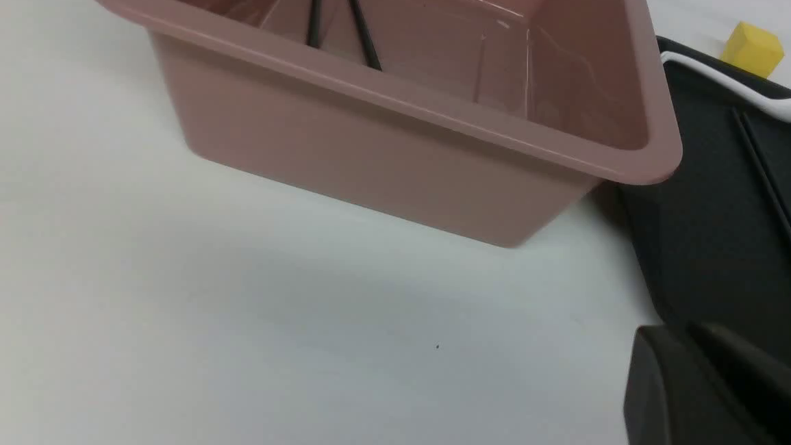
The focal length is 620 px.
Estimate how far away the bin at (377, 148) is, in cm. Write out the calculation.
Physical size ~ 20.1 cm
Edge pixels: (173, 105), (671, 105)
Apparent size = 671 - 173 = 498 px
Distance = focal length * physical size / apparent size = 620 * 20.1 / 498 = 25.0 cm
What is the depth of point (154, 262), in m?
0.23
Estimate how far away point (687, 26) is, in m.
0.56
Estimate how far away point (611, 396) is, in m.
0.26
